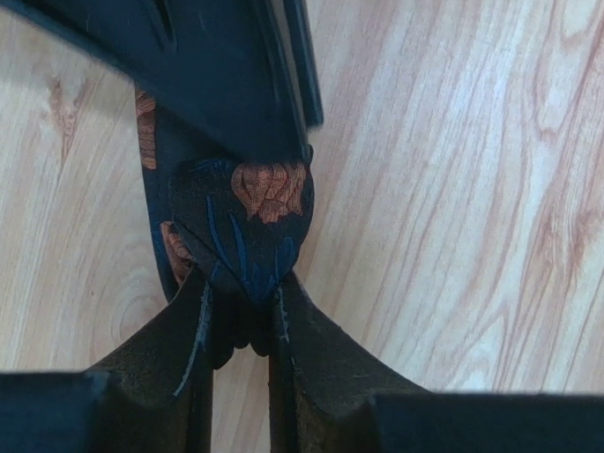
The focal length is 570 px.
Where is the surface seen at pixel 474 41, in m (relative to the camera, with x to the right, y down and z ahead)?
(0.045, -0.049, 0.153)

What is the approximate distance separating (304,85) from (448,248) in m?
0.06

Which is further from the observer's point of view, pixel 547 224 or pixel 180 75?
pixel 547 224

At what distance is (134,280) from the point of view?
0.16 m

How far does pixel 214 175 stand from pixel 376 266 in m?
0.05

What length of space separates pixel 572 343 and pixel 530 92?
0.216 ft

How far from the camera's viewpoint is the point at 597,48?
0.498ft

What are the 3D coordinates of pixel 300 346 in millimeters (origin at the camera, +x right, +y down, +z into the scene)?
(-1, 18, 90)

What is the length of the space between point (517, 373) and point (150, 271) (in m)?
0.10

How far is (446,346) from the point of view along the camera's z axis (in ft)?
0.52

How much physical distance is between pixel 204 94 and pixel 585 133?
100mm

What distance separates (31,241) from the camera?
160 millimetres

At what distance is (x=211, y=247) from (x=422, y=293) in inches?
2.33

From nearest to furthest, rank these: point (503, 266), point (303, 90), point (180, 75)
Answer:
1. point (180, 75)
2. point (303, 90)
3. point (503, 266)

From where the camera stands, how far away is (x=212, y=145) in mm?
142

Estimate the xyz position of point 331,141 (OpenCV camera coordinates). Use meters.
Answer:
(0.008, -0.023, 0.156)

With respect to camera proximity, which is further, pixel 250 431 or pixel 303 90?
pixel 250 431

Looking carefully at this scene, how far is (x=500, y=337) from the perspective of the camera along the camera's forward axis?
6.18 inches

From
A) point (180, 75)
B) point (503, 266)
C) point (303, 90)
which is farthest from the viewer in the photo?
point (503, 266)

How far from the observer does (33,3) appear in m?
0.10

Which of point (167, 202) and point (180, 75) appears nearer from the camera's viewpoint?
point (180, 75)

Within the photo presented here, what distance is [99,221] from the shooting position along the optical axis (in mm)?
159

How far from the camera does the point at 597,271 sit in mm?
155
